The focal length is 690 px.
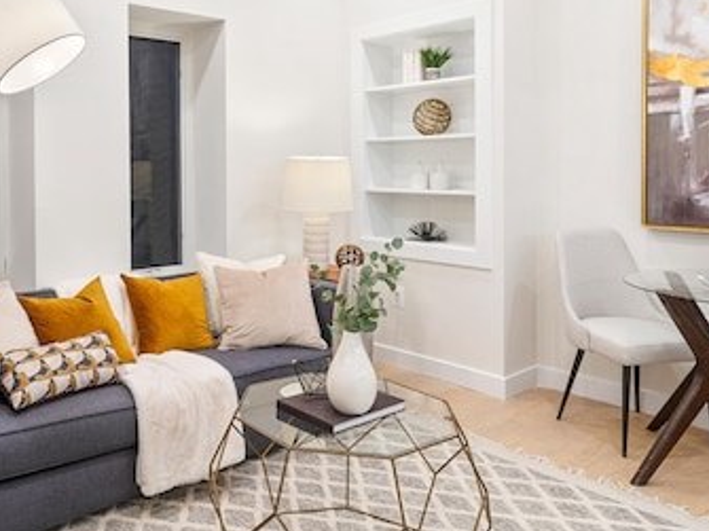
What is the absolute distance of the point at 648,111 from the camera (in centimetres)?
362

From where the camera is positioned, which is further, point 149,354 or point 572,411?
point 572,411

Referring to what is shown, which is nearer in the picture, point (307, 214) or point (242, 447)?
point (242, 447)

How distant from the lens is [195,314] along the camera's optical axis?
3.11m

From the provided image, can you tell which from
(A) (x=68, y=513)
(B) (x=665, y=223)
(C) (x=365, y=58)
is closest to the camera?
(A) (x=68, y=513)

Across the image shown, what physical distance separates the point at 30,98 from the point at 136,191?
91 centimetres

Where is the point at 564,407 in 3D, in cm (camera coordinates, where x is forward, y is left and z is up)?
(369, -99, -68)

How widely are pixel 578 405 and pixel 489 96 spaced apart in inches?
66.3

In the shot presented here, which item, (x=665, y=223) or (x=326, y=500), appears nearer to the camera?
(x=326, y=500)

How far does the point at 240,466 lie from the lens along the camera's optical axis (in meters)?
2.87

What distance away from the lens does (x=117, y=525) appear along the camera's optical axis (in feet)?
7.73

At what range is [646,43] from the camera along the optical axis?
11.8ft

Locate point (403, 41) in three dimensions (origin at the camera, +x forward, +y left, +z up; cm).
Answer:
(442, -30, 145)

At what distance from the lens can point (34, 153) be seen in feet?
9.73

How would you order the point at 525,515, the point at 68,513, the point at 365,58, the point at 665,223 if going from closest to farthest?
1. the point at 68,513
2. the point at 525,515
3. the point at 665,223
4. the point at 365,58

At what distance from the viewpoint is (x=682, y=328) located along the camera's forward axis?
3.02m

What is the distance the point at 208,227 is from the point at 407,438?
2.30m

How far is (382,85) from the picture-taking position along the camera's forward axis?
14.7ft

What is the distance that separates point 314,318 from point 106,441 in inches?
48.3

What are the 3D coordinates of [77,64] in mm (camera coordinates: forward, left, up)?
(3075, 1335, 969)

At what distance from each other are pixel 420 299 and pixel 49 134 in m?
2.34

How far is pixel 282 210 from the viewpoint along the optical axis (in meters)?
4.18

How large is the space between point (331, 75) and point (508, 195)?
4.64ft
